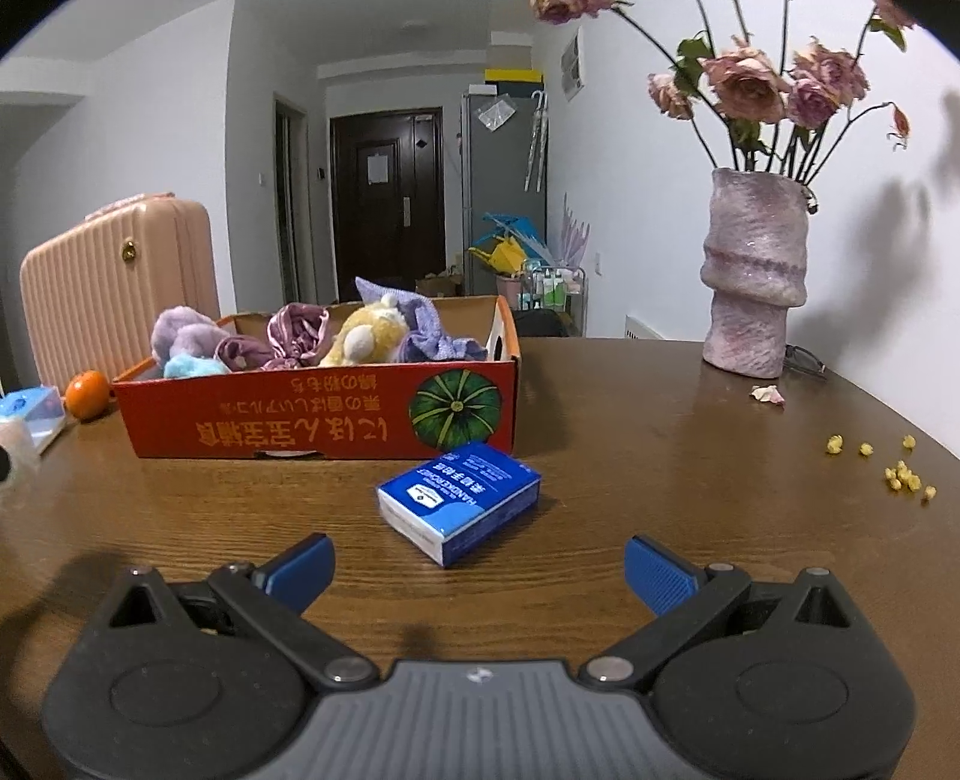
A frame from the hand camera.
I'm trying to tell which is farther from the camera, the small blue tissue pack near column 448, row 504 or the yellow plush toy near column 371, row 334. The farther one is the yellow plush toy.
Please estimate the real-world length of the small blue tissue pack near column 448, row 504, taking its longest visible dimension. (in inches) It measures roughly 2.9 in.
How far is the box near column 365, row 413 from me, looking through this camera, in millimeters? 282 mm or so.
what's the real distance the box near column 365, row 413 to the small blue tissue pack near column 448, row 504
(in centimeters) I get 10.1 cm.
